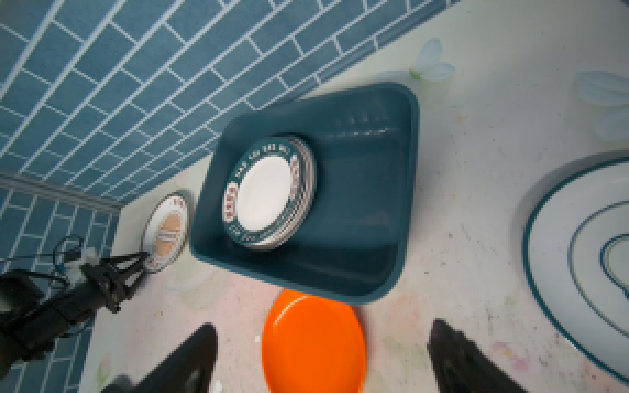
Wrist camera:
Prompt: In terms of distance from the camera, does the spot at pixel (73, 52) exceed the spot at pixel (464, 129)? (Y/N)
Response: Y

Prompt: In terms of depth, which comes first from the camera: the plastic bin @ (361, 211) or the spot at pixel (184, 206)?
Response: The plastic bin @ (361, 211)

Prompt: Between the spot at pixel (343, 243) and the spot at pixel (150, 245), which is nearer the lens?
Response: The spot at pixel (343, 243)

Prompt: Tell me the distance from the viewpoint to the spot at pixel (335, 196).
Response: Approx. 34.6 centimeters

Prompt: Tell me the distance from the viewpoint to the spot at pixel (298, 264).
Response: Approx. 33.3 centimeters

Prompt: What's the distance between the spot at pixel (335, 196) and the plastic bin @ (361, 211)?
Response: Approx. 5.0 centimeters

